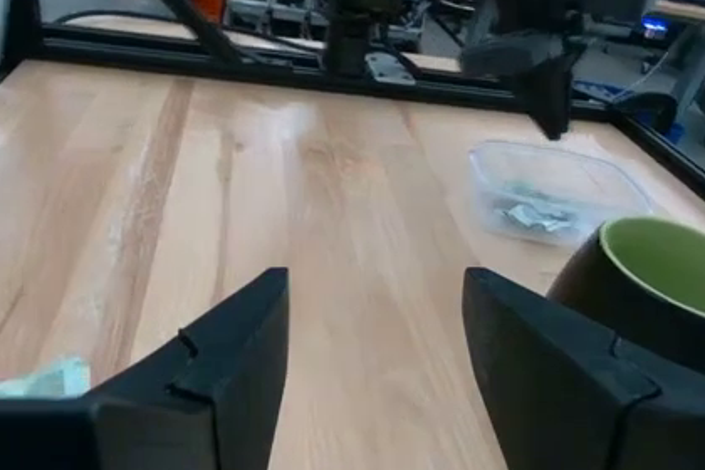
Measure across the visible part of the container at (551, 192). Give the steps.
True size ≈ 16.6 cm
Edge pixels: (474, 181), (651, 214)
Size in the image = √((651 - 474)² + (214 - 181)²) = 180 px
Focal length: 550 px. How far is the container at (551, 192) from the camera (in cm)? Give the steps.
Distance from the camera = focal length · true size / size in the image = 550 · 16.6 / 180 = 50.7 cm
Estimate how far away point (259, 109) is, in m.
0.578
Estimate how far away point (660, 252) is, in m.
0.294
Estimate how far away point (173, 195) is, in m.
0.423
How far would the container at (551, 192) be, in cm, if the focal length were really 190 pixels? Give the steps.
Distance from the camera = focal length · true size / size in the image = 190 · 16.6 / 180 = 17.5 cm
